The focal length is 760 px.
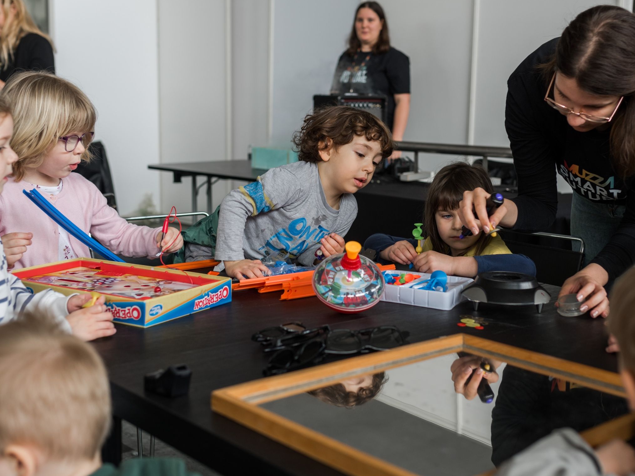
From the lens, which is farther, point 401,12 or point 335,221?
point 401,12

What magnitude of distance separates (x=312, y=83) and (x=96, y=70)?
2.20 m

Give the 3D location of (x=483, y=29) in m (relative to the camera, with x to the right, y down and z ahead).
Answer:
(1.07, -1.34, 4.84)

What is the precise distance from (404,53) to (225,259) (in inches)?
146

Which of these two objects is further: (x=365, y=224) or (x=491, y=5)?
(x=491, y=5)

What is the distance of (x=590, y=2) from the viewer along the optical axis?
4262 millimetres

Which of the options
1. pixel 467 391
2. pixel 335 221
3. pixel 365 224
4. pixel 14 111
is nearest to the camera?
pixel 467 391

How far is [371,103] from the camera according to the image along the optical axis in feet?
13.6

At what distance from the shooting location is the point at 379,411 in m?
1.01

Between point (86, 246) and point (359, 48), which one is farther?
point (359, 48)

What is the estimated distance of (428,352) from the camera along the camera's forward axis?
125 centimetres

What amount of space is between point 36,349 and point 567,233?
2485mm

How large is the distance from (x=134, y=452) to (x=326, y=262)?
3.91ft

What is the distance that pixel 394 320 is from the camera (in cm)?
146

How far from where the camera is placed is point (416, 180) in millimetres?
3920

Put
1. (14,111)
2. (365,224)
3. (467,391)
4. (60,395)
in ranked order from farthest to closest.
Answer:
(365,224), (14,111), (467,391), (60,395)

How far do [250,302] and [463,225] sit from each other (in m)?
0.81

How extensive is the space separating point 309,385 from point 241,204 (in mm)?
1122

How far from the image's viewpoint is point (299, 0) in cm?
614

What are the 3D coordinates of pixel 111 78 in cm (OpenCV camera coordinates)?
(-195, -151, 724)

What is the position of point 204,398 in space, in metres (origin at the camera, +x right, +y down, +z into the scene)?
(-0.15, 0.22, 1.04)

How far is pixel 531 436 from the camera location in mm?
935

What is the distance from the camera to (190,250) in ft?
7.82
